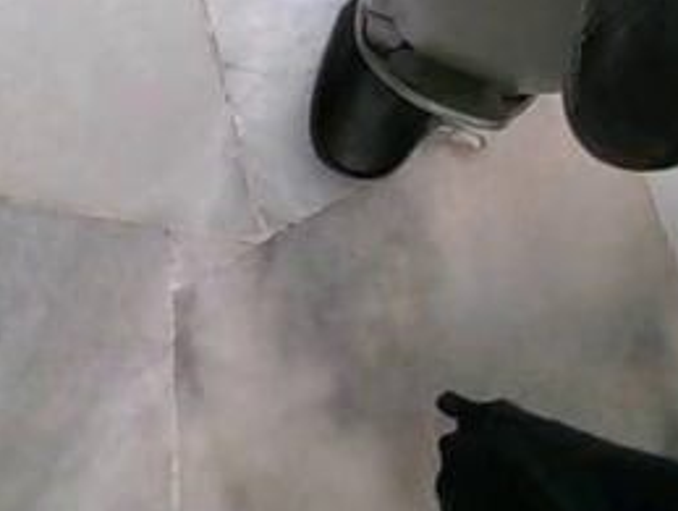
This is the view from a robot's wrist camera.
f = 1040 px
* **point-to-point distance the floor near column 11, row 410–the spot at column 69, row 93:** 18.3 cm
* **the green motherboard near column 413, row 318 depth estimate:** Not in view
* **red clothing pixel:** No red clothing in view
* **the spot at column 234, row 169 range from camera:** 59.2 cm
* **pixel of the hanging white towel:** No hanging white towel visible
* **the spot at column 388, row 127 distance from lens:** 55.7 cm
